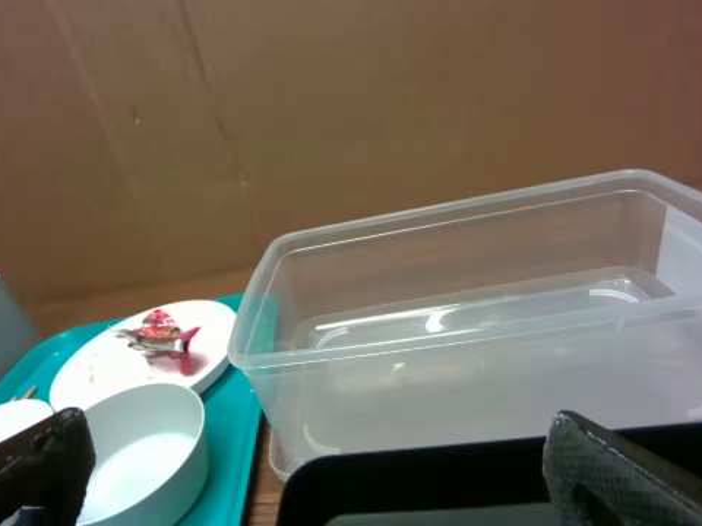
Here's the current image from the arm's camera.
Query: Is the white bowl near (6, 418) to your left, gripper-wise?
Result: Yes
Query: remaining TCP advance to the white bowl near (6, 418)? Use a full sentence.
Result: The forward distance from the fingertips along the tool axis to the white bowl near (6, 418) is 22.0 centimeters.
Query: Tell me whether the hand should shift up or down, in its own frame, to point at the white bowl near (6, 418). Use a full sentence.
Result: To aim directly at the white bowl near (6, 418), the end effector must shift, in its own frame, down.
